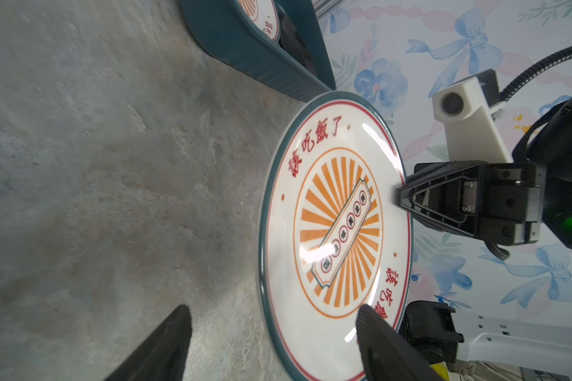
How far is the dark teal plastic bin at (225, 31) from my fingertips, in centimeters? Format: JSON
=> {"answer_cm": 24.8}
